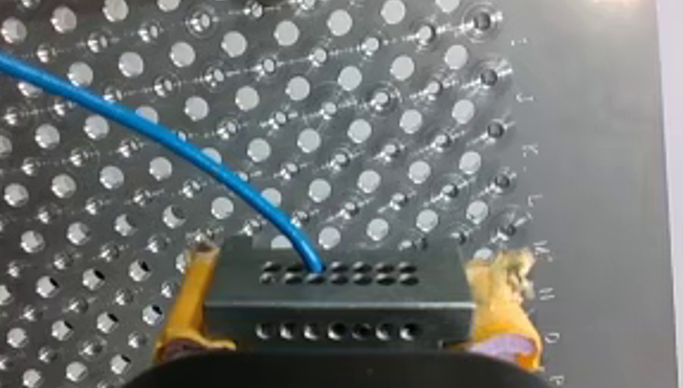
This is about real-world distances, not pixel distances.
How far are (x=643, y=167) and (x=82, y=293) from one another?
9.15 inches

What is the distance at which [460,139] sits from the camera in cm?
27.7

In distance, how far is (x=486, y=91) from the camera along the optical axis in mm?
272

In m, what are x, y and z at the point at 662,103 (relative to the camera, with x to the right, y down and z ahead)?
(0.120, -0.034, 0.272)

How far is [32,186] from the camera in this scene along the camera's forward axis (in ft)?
0.941

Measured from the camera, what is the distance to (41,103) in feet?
0.913

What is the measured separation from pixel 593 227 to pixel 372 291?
194 mm

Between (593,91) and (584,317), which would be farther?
(584,317)

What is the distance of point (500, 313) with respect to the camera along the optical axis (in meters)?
0.120

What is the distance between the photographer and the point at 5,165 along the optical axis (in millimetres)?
285

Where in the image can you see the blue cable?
[105, 108]

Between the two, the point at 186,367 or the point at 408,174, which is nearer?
the point at 186,367

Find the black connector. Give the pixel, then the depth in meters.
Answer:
[334, 282], 0.119 meters

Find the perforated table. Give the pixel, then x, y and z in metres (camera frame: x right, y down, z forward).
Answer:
(405,122), at (0.025, -0.027, 0.276)

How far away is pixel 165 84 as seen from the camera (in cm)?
27.6

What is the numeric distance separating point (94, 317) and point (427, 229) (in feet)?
0.478

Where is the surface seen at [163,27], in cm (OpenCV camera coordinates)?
(-6.7, -6.2, 27.0)

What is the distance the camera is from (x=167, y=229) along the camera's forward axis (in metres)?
0.289

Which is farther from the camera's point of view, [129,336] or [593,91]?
[129,336]

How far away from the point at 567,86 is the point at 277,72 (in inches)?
4.30
